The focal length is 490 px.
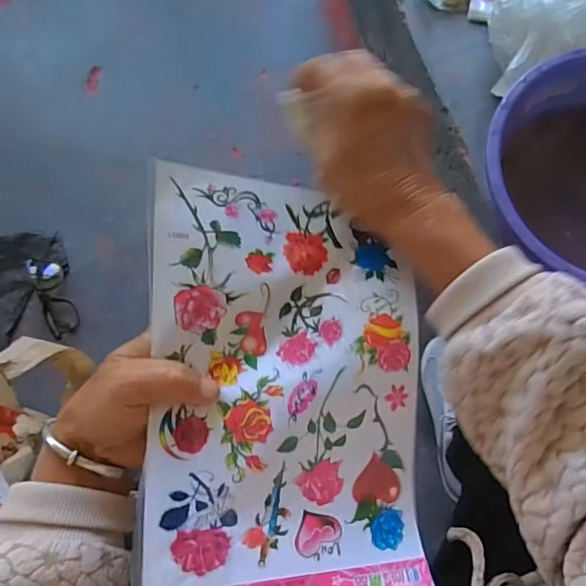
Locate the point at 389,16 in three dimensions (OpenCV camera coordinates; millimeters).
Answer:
(151, -406, 771)

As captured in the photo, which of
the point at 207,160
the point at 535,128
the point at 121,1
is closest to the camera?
the point at 535,128

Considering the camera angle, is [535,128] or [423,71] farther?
[423,71]

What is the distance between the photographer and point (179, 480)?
0.880 ft

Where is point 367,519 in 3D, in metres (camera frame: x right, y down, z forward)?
(0.048, 0.142, 0.286)

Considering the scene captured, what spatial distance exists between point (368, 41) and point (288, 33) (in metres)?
0.146

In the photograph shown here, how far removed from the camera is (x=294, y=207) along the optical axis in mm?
326

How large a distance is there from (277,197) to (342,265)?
60mm

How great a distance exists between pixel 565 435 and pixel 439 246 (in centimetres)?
12.4

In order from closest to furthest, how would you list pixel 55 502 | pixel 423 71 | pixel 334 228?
pixel 55 502 → pixel 334 228 → pixel 423 71

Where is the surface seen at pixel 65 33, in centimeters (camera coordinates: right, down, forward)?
(-41.2, -46.9, 99.9)

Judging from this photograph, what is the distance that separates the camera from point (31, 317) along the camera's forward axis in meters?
0.825

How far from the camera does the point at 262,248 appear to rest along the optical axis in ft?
1.014

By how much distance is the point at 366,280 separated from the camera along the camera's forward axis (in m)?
0.320

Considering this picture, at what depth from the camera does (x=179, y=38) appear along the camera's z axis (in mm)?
967

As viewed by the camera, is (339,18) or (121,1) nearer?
(339,18)

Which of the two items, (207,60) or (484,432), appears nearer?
(484,432)

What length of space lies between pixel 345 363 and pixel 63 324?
2.117 feet

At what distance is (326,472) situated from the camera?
0.287 m

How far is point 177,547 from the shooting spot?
0.253 meters

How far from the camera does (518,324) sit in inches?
9.41

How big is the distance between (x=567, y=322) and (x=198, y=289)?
0.199 m

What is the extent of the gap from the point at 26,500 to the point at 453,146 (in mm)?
633
